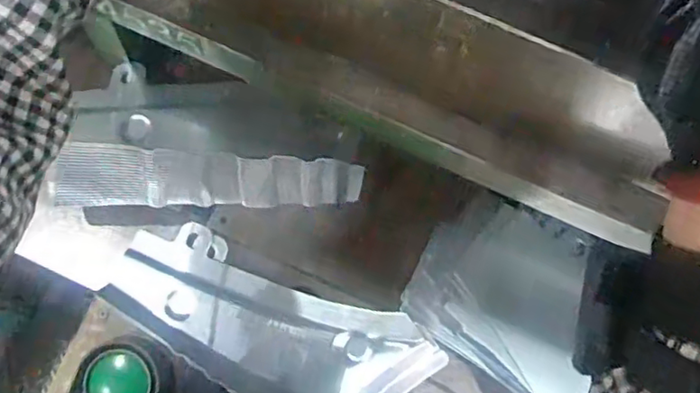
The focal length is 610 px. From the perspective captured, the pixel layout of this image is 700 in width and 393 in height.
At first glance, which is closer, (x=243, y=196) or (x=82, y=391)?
(x=243, y=196)

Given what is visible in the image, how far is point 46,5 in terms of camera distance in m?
0.236

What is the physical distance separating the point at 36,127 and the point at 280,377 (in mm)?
394

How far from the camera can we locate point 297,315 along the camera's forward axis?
23.64 inches

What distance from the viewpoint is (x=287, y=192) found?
54.5cm

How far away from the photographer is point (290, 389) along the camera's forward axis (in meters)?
0.589

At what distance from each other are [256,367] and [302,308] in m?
0.072

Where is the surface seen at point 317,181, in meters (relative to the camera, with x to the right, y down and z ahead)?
(-0.028, -0.013, 0.529)

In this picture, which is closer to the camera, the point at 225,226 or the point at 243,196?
the point at 243,196

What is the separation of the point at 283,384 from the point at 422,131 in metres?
0.279

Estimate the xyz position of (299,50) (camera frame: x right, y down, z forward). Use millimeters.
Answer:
(-42, -121, 501)

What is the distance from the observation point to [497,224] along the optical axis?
1.932ft

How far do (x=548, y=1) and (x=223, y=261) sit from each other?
1.278 ft

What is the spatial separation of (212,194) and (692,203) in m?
0.393

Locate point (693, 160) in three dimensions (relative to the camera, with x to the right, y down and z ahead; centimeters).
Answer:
(14.6, -1.5, 27.2)

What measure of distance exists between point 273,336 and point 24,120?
0.384 metres

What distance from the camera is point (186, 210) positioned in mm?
628

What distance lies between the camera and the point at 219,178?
1.809 feet

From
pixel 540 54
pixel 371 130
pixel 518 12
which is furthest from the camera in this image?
pixel 371 130

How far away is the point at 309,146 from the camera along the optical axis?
0.613 m

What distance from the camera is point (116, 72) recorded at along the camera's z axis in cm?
60.0

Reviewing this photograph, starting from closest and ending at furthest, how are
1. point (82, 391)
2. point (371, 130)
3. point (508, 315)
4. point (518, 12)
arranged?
point (518, 12) → point (371, 130) → point (508, 315) → point (82, 391)

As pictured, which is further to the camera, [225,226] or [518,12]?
[225,226]
